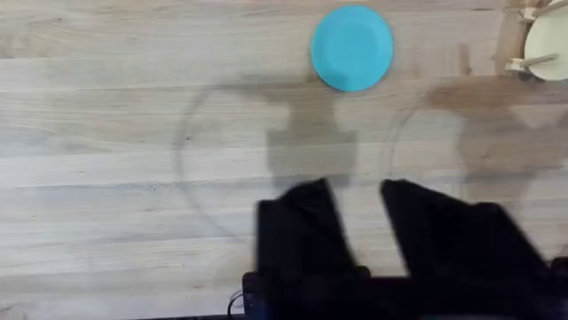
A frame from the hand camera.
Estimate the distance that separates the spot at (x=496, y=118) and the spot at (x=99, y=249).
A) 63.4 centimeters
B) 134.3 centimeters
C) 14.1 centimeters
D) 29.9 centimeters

A

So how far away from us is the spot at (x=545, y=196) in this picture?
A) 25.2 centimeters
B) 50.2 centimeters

B

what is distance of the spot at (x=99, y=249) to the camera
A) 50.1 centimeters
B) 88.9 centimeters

A

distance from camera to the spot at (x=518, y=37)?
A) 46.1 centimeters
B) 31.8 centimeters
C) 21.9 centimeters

A

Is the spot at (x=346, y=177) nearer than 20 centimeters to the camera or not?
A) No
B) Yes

A

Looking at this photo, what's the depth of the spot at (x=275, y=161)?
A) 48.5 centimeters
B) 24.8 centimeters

A

